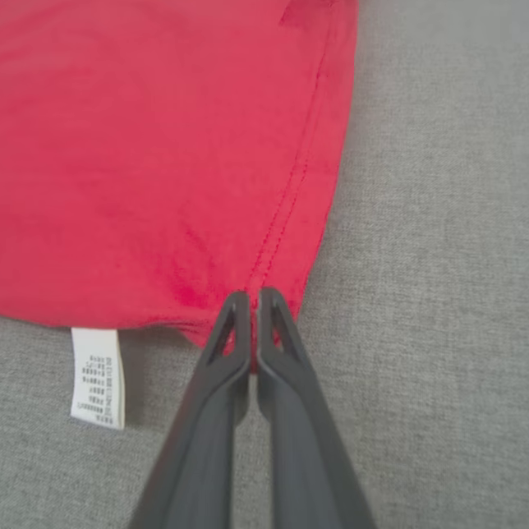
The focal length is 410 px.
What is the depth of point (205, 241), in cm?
16.2
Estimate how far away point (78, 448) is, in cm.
13.3
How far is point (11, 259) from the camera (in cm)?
17.3
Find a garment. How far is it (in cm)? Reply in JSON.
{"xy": [61, 156], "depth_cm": 19.8}
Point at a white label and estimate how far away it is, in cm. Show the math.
Location: (97, 407)
Endpoints: (97, 424), (98, 329)
Size in the image = sqrt((98 - 97)^2 + (424 - 329)^2) = 95 px
True size ≈ 3.0 cm
Depth = focal length * true size / size in the image = 410 * 3.0 / 95 = 12.9 cm
